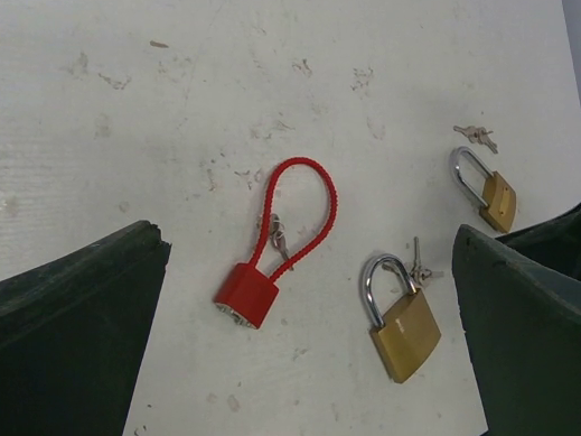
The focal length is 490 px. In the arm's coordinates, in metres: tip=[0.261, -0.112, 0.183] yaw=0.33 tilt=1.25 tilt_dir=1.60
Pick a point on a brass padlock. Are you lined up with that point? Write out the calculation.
Brass padlock: pixel (496, 202)
Where the gripper would land if lowered straight down: (112, 262)
Offset right in the image ≈ 0.399 m
Offset up in the image ≈ 0.088 m
Image right, in the arm's axes = (cos(yaw), sin(yaw)) = (cos(0.33), sin(0.33)) = (0.946, 0.324)
Image up, in the arm's axes = (-sin(yaw), cos(yaw)) = (-0.324, 0.946)
Move = offset right · image right + offset up · image up = 0.399 · (0.946, 0.324) + 0.088 · (-0.324, 0.946) = (0.349, 0.213) m
Target = tip + move = (0.261, -0.112) + (0.349, 0.213) = (0.610, 0.101) m
Distance to move = √(0.349² + 0.213²) = 0.409 m
Lined up (within 0.02 m)? 0.409 ≥ 0.02, so no
